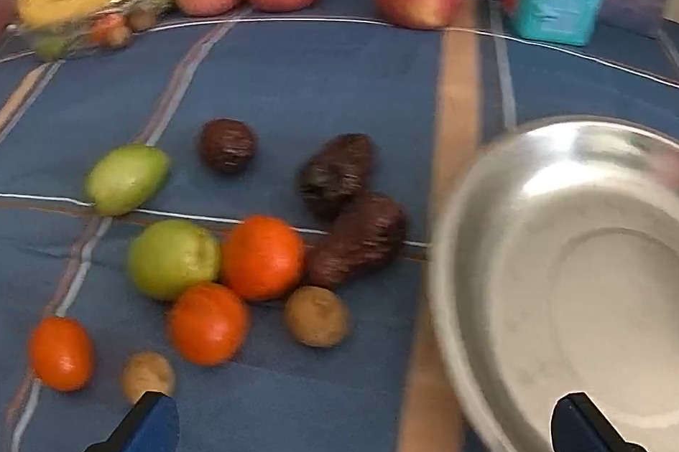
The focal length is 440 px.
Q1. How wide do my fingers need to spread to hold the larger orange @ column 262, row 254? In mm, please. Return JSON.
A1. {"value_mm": 36}

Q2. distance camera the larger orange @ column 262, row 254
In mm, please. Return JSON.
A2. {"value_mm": 186}

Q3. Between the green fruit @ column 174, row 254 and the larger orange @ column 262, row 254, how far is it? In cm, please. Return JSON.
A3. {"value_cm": 4.0}

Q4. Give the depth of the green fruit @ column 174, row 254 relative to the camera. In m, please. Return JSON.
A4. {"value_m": 0.184}

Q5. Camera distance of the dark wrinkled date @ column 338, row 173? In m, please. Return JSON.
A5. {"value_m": 0.209}

